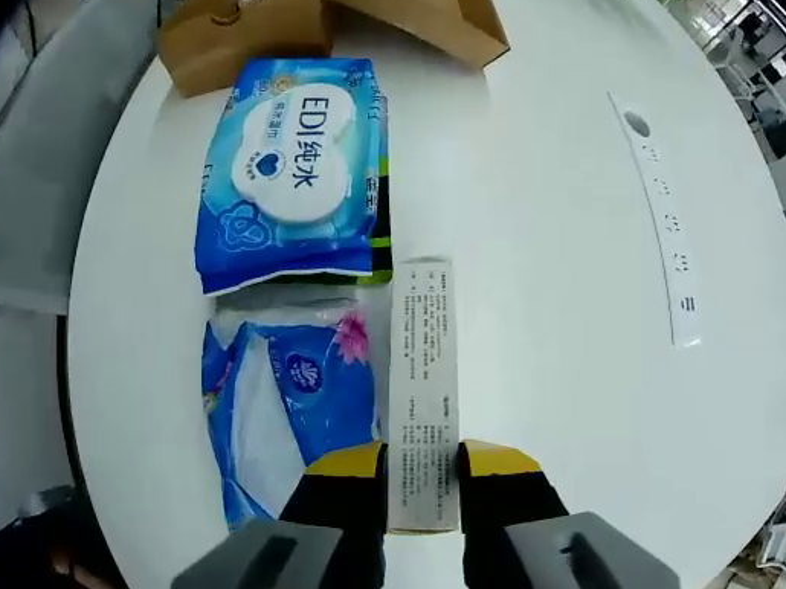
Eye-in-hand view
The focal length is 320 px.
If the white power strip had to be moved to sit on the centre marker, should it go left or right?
Left.

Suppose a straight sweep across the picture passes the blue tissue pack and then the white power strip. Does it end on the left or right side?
Right.

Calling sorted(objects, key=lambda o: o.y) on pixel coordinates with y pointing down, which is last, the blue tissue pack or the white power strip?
The blue tissue pack.

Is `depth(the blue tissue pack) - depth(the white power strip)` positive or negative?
Negative.

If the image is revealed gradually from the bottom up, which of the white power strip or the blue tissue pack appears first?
The blue tissue pack.

